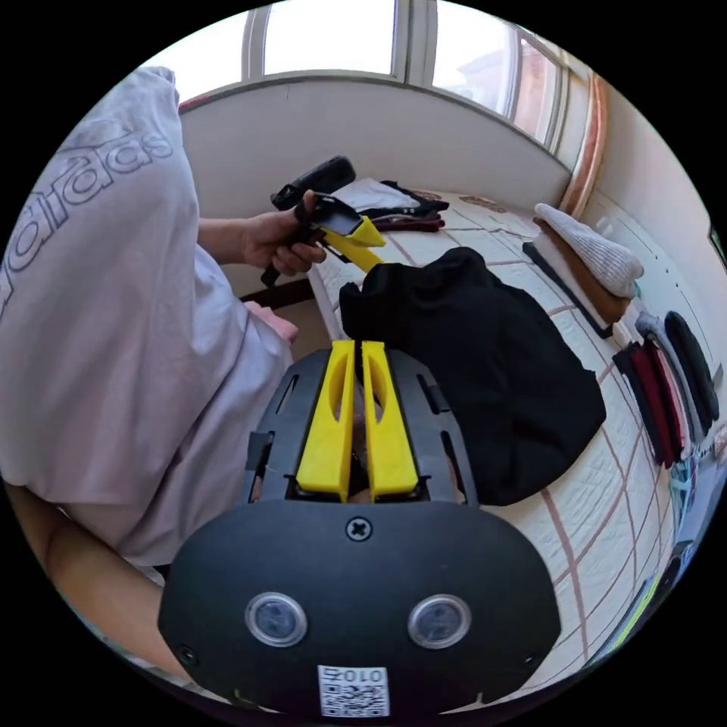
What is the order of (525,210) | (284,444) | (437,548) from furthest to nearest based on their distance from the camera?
(525,210)
(284,444)
(437,548)

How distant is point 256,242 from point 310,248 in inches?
2.86

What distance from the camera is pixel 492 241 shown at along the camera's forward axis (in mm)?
413

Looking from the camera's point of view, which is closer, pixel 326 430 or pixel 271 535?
pixel 271 535

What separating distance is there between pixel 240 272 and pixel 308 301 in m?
0.35

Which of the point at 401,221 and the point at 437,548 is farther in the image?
the point at 401,221

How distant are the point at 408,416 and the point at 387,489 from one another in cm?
3.0

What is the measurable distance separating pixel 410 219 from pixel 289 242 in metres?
0.28

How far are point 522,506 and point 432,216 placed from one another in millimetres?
513

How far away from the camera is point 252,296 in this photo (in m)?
0.83

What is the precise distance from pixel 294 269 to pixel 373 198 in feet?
1.01

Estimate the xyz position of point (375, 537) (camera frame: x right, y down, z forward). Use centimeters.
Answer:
(0.3, 4.1, 4.3)

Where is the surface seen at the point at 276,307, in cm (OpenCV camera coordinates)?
(-42.1, -30.2, 93.9)

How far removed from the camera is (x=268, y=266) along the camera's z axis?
0.24 meters

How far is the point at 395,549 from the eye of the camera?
0.04m

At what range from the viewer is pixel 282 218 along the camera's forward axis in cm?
19.4

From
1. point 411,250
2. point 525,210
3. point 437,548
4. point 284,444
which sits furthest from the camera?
point 525,210

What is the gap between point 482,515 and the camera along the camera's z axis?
1.81 inches

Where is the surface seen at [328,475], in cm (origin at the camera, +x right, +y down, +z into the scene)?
(-1.1, 3.3, 6.2)

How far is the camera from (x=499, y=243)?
1.351 feet

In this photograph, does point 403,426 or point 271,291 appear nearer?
point 403,426

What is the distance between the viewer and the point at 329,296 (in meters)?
0.34

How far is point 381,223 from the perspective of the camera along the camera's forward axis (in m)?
0.35
